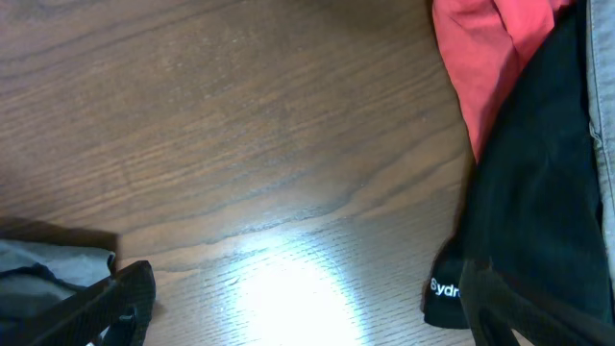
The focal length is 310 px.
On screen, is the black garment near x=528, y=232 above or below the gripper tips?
The black garment near x=528, y=232 appears above the gripper tips in the image.
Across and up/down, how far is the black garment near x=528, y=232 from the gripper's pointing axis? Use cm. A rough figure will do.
To center the black garment near x=528, y=232 on the tool axis, the gripper moves 17 cm to the right and 7 cm down.
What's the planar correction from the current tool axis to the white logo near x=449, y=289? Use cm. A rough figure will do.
To line the gripper up with the white logo near x=449, y=289 in its own frame, it should move 12 cm to the right and 12 cm down.
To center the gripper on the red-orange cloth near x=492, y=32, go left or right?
Right for the red-orange cloth near x=492, y=32.
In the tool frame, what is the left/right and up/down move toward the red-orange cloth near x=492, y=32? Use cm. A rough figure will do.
Move the gripper 13 cm to the right and 7 cm up.
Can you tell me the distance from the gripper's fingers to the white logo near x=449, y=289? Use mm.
It's 204 mm.
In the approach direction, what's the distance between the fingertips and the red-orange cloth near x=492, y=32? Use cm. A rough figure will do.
17 cm ahead.
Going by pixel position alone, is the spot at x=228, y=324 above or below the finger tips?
In the shot, the spot at x=228, y=324 is below the finger tips.
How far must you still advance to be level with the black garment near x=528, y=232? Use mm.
123 mm or so.
